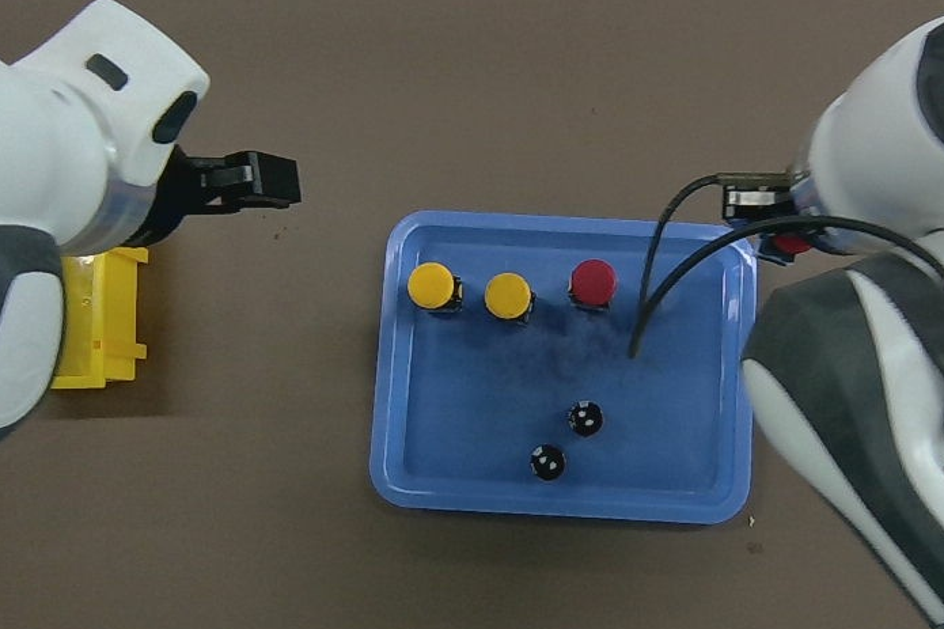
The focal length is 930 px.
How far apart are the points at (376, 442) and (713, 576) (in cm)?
32.4
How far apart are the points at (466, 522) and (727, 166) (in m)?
0.41
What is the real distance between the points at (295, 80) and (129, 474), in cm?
39.3
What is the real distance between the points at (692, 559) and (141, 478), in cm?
50.0
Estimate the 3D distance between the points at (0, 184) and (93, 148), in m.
0.06
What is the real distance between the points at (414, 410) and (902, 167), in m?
0.56
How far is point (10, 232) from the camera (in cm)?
37.8
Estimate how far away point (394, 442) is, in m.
0.83
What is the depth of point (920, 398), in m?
0.38
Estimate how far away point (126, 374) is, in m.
0.84
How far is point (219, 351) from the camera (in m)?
0.85
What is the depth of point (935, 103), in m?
0.35
